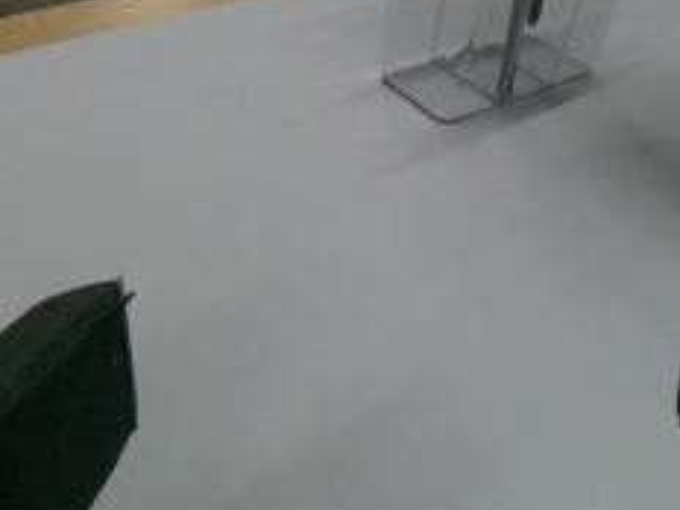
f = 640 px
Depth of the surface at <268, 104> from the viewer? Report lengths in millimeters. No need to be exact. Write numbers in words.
Three hundred forty-four millimetres.
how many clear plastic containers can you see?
just one
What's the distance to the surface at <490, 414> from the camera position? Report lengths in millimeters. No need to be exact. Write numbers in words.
Two hundred thirteen millimetres.
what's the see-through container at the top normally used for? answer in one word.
storage
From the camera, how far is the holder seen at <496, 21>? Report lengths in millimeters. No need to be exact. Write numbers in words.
Three hundred ten millimetres.
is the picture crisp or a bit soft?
a bit soft and blurry
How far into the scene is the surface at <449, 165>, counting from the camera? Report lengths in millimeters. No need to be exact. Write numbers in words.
Three hundred fourteen millimetres.
